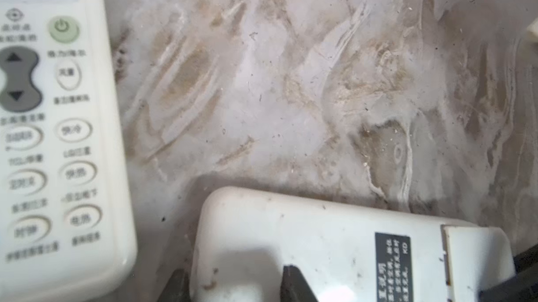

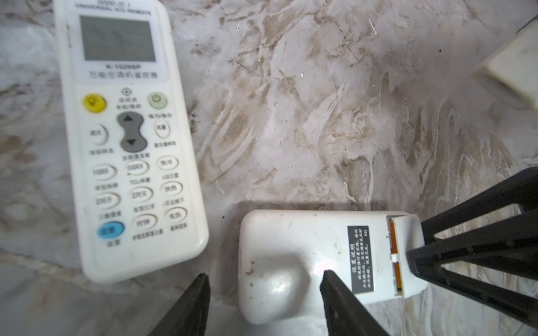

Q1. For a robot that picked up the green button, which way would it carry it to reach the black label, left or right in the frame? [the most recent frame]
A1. right

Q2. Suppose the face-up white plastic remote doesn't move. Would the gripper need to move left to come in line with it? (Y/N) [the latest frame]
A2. Y

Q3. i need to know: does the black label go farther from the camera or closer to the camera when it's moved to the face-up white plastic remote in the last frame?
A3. closer

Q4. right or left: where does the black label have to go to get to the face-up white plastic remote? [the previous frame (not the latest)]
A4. left

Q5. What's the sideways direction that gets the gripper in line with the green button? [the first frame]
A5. left

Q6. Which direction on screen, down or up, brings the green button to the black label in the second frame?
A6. down

